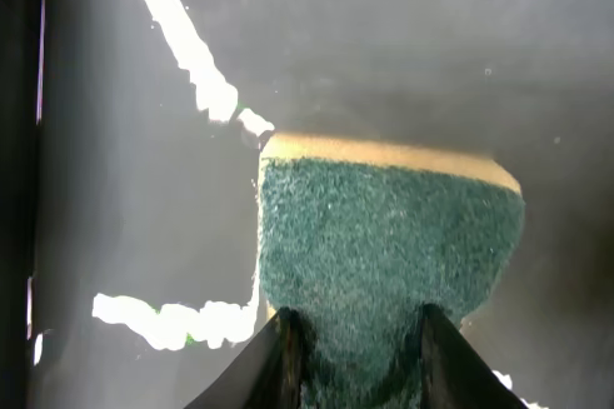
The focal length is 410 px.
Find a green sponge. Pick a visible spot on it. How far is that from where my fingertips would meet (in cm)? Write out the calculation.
Where the fingertips would meet: at (356, 328), depth ~ 9.5 cm
Green sponge: at (392, 219), depth ~ 8.9 cm
Forward = object depth - fingertip depth = 8.9 - 9.5 = -0.6 cm
Right of the fingertips ~ 0.8 cm
Down from the fingertips ~ -2.6 cm
Total distance = sqrt(forward**2 + right**2 + down**2) = sqrt((-0.6)**2 + 0.8**2 + (-2.6)**2) = 2.8 cm
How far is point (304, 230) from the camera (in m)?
0.090
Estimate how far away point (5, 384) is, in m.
0.108
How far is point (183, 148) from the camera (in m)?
0.104
